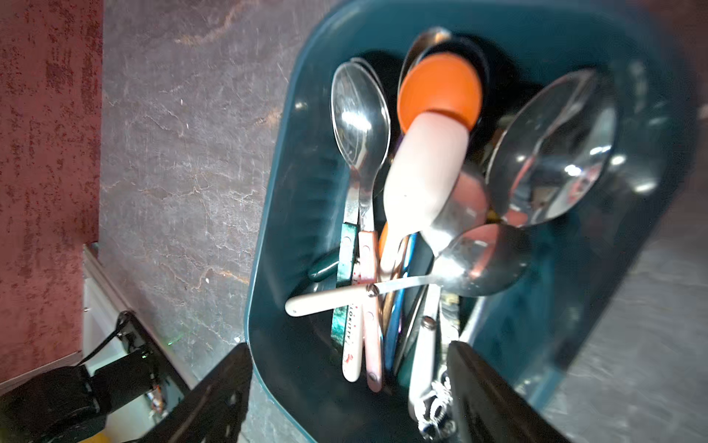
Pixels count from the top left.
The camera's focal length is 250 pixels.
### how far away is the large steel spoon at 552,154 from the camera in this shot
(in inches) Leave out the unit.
4.3

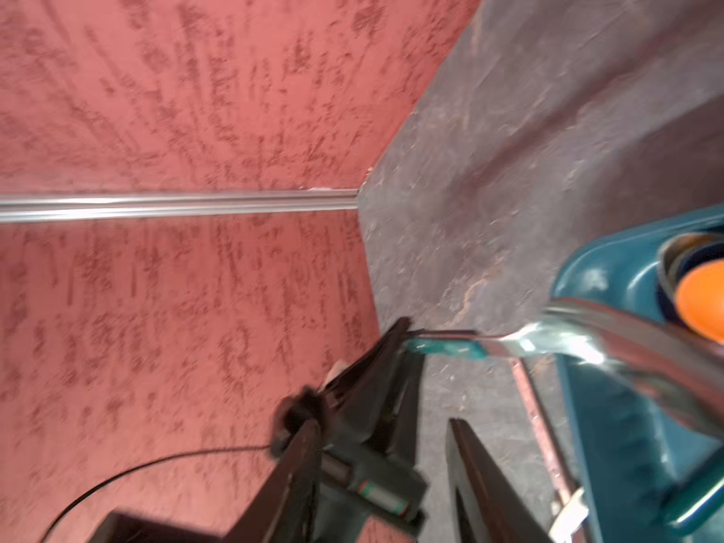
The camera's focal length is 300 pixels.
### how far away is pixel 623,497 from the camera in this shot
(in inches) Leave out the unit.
7.4

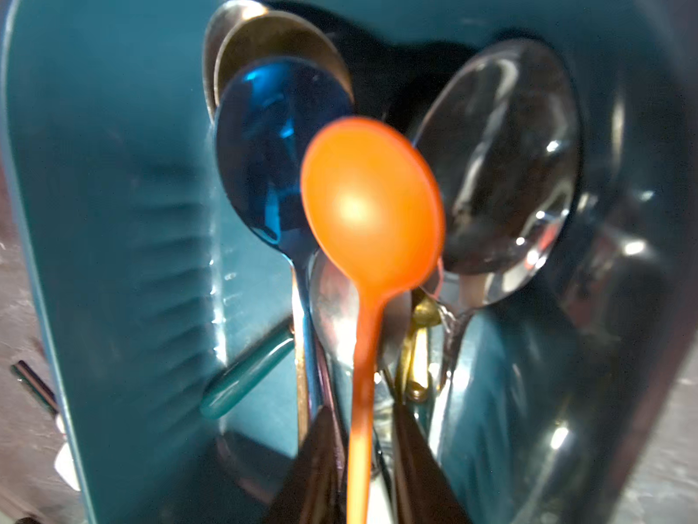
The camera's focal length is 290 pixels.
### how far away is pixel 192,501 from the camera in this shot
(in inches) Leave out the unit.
6.5

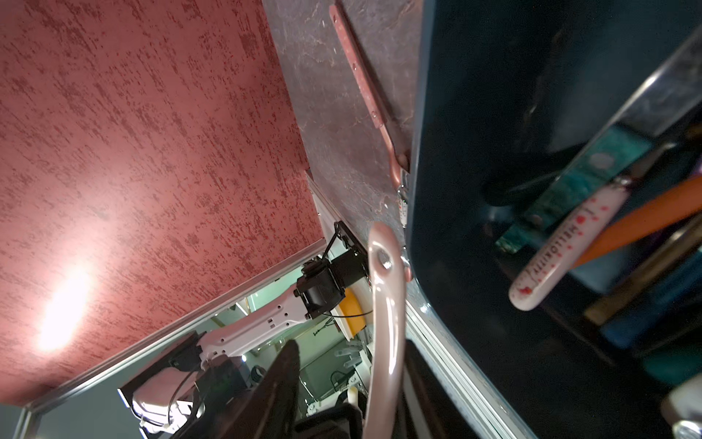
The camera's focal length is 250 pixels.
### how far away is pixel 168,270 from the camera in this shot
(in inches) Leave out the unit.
26.3

